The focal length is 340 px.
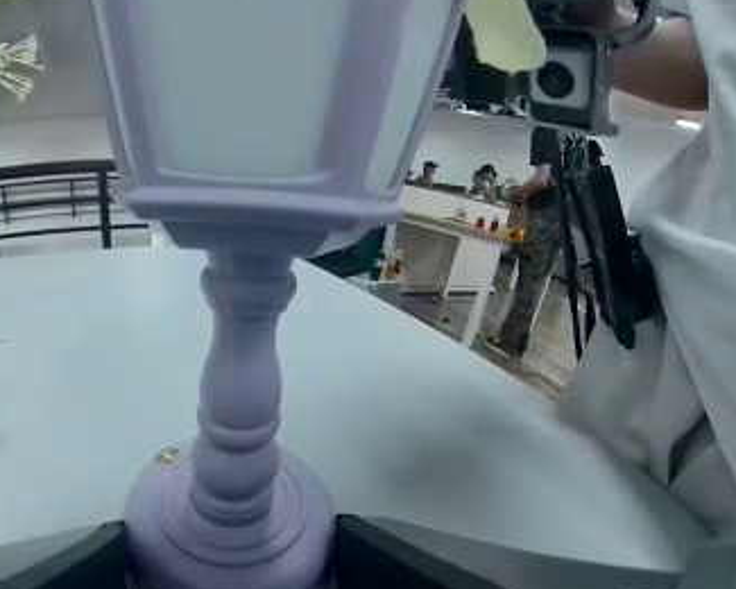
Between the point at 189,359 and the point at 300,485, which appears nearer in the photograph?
the point at 300,485

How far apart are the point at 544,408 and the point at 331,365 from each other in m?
0.161

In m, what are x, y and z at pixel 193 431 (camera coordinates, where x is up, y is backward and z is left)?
(-0.065, -0.137, 0.079)

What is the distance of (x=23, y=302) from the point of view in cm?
21.3

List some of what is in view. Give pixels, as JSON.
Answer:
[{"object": "lamp", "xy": [270, 16]}]

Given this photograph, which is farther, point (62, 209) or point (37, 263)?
point (62, 209)

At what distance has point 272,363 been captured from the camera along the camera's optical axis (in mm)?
80

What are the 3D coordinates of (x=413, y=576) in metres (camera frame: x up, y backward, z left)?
(-0.056, -0.059, -0.014)

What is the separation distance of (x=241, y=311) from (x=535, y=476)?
0.189 metres

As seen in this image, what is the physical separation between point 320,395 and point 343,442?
4.2 cm

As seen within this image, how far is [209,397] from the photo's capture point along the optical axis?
0.263ft

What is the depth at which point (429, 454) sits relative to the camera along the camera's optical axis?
172 mm

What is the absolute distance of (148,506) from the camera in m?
0.073

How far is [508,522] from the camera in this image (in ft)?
0.461

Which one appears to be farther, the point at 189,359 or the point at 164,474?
the point at 189,359

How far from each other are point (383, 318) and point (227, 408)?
277 millimetres

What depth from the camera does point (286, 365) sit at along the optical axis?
219 millimetres

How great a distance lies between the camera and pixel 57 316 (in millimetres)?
206
